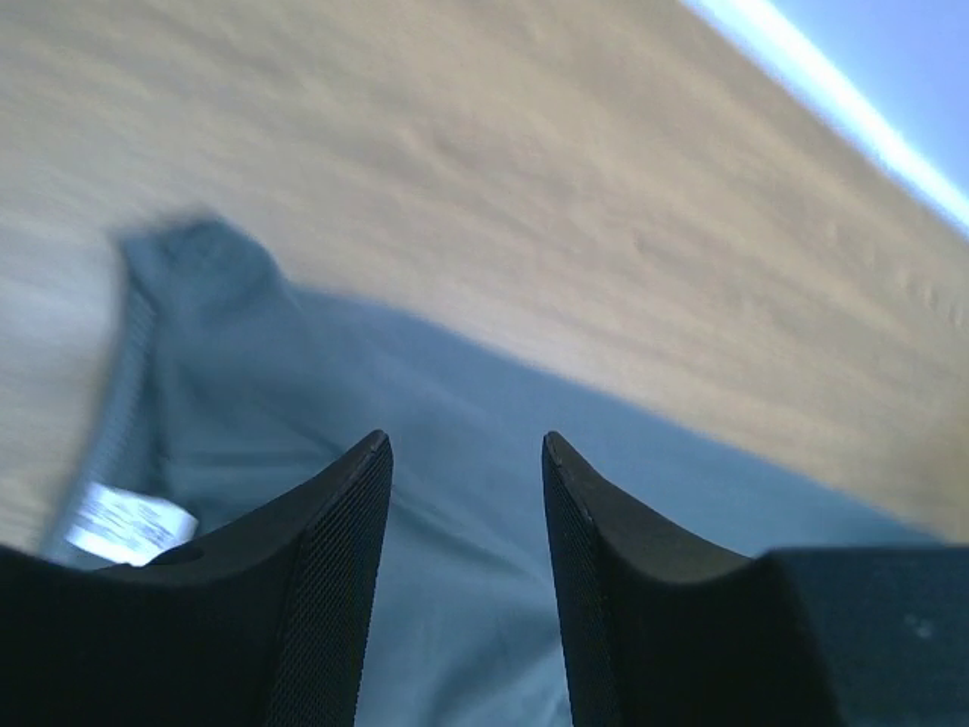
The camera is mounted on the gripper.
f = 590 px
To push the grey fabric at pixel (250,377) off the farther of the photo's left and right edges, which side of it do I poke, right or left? left
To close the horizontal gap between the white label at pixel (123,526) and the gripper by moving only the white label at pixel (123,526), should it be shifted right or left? right
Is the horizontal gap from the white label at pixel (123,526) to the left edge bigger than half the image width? no
